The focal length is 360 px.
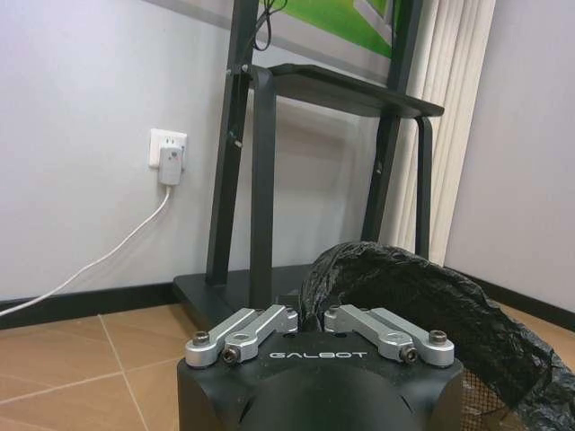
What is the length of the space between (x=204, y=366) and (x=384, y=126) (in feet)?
3.334

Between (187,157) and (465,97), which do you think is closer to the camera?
(187,157)

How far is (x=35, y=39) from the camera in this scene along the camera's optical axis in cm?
62.6

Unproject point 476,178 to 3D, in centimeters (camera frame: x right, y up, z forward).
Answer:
(69.9, 16.1, 131.1)

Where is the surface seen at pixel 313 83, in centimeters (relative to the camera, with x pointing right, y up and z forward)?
(4.9, 27.5, 70.2)

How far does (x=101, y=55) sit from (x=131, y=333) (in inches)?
22.39

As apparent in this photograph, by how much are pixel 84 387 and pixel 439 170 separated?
1.177 meters

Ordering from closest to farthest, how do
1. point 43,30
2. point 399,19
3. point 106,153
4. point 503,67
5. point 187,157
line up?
point 43,30
point 106,153
point 187,157
point 399,19
point 503,67

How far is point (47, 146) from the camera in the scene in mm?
672

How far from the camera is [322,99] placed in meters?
0.875

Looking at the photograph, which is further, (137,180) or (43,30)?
(137,180)

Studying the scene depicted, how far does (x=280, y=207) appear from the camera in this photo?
1.045 metres

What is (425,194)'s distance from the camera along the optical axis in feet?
3.134

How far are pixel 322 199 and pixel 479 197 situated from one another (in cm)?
61.9

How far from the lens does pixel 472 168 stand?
1.320 metres

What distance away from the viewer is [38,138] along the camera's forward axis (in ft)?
2.168

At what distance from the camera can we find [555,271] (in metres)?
1.136

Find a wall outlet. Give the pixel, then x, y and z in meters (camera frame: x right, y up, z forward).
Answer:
[155, 146], at (-0.295, 0.166, 0.786)
